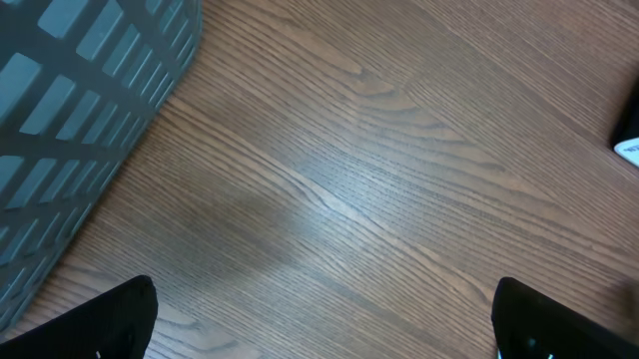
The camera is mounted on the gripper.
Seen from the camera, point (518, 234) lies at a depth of 346 mm.
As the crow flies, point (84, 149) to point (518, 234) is 389 mm.
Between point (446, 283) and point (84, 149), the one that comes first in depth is point (84, 149).
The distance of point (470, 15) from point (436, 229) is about 228 mm.
